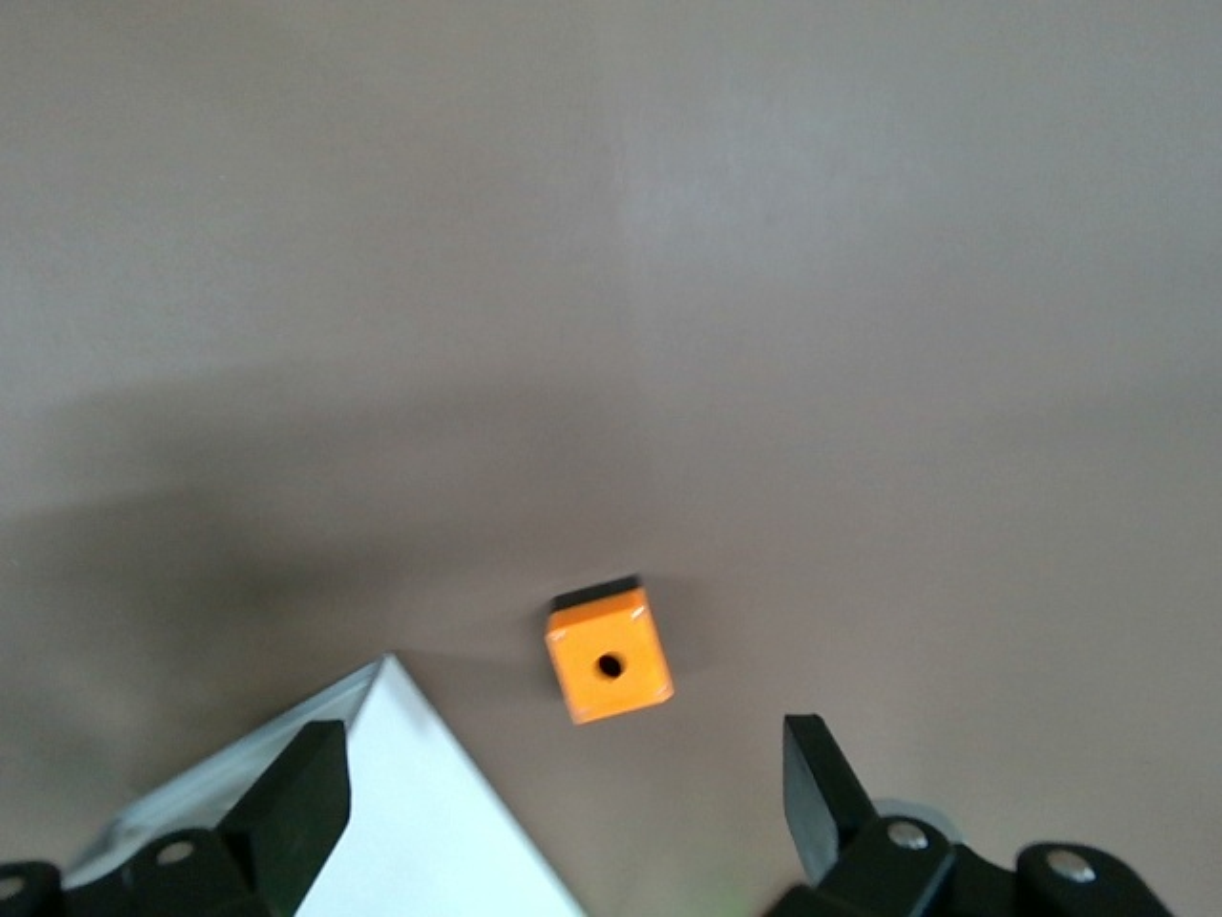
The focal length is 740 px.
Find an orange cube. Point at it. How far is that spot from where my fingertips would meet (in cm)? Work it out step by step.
Where the fingertips would meet: at (567, 730), depth ≈ 16.4 cm
Orange cube: at (604, 644), depth ≈ 52.9 cm
Ahead = object depth − fingertip depth = 52.9 − 16.4 = 36.5 cm
Right of the fingertips ≈ 0.3 cm
Down from the fingertips ≈ 7.1 cm
Distance = √(ahead² + right² + down²) = √(36.5² + 0.3² + 7.1²) = 37.2 cm
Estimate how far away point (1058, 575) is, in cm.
58.7
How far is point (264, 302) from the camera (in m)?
0.52
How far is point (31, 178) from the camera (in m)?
0.50
